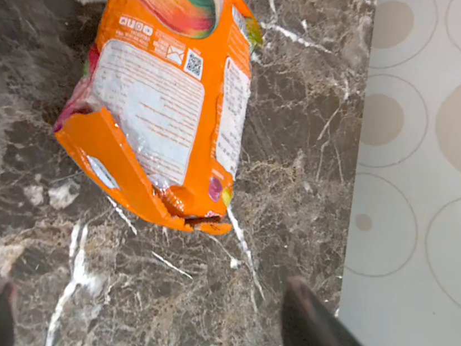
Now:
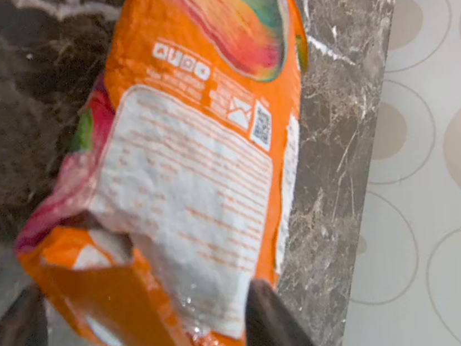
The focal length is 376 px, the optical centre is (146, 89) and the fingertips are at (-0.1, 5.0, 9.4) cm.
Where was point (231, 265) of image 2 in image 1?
[172, 140]
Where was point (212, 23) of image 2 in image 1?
[154, 4]
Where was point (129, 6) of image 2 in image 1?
out of view
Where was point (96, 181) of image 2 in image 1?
[90, 88]
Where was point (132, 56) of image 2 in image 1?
[109, 24]
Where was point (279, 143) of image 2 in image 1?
[214, 78]
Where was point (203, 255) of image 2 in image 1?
[152, 130]
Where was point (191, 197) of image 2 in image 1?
[143, 97]
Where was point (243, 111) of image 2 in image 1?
[177, 54]
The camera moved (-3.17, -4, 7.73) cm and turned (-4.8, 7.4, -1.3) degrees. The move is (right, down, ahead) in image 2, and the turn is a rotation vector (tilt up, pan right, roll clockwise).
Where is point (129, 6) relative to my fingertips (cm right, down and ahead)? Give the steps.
Same point in image 1: out of view, so can't triangulate
Estimated depth ≈ 9.2 cm
Right of the camera = (x - centre x) × depth / focal length = (129 - 146) × 9.2 / 376 = -0.4 cm
Down from the camera = (y - centre y) × depth / focal length = (6 - 89) × 9.2 / 376 = -2.0 cm
From the fingertips = (right, down, depth) - fingertips = (-0.4, -2.0, 9.2) - (-0.1, 5.0, 9.4) = (-0.3, -7.0, -0.2) cm
Would the fingertips close on that exact spot? no
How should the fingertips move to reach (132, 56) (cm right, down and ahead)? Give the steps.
Same point in image 1: (109, 24)
Lens distortion: small, but non-square pixels can throw off triangulation
Estimated depth ≈ 8.8 cm
Right of the camera = (x - centre x) × depth / focal length = (132 - 146) × 8.8 / 376 = -0.3 cm
Down from the camera = (y - centre y) × depth / focal length = (56 - 89) × 8.8 / 376 = -0.8 cm
From the fingertips = (right, down, depth) - fingertips = (-0.3, -0.8, 8.8) - (-0.1, 5.0, 9.4) = (-0.2, -5.8, -0.6) cm
Would the fingertips close on that exact spot? no
